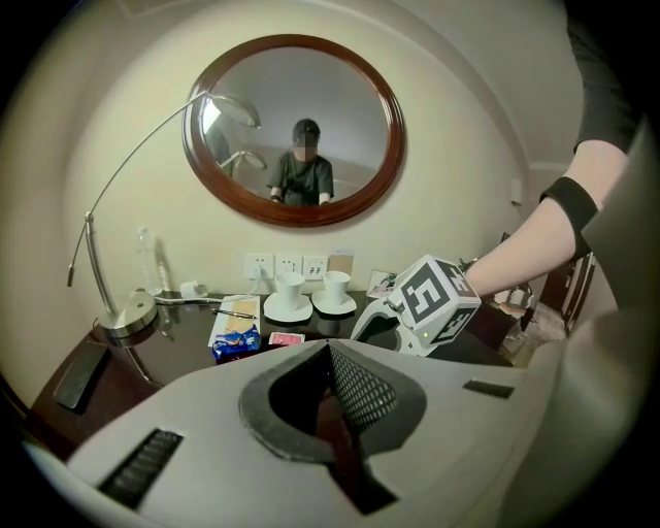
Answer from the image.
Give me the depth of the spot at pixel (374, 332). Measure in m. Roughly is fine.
about 0.25 m
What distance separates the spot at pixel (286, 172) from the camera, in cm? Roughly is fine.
about 43 cm
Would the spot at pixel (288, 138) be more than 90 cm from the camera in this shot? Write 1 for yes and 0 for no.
0
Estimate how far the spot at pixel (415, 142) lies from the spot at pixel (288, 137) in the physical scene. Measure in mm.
about 554 mm
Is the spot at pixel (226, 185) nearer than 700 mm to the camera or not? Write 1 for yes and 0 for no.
1
